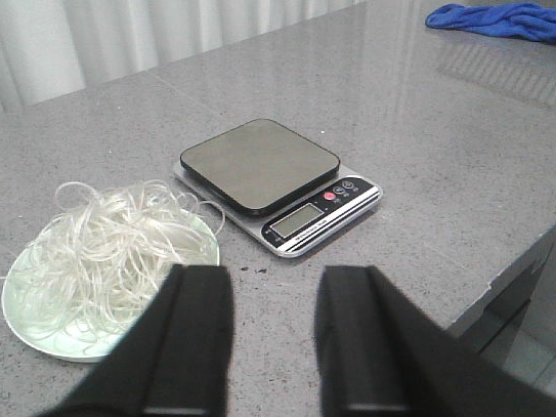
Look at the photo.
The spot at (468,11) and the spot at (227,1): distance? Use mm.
About 464 mm apart.
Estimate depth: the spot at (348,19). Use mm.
1015 mm.
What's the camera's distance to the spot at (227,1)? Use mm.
About 895 mm from the camera.
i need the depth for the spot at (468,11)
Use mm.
Somewhere near 960 mm.
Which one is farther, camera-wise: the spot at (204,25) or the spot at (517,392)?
The spot at (204,25), it's more distant.
